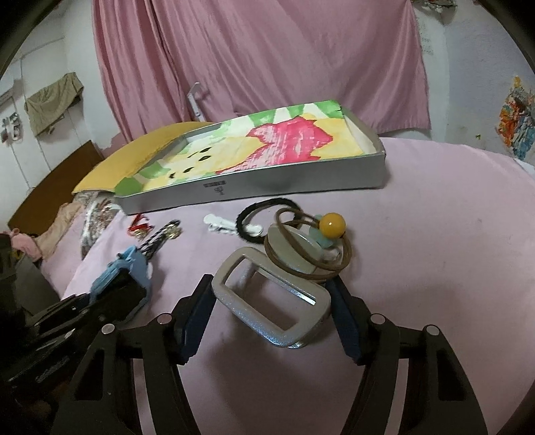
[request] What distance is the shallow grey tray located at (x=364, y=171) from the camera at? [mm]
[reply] Approximately 166 millimeters
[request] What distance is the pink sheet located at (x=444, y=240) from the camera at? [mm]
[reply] Approximately 120 millimeters
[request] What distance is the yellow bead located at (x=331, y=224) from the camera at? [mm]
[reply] Approximately 122 millimeters
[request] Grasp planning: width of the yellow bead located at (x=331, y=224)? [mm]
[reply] Approximately 17 millimeters
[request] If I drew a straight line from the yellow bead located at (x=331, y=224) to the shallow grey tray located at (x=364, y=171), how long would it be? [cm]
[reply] Approximately 8.1 centimeters
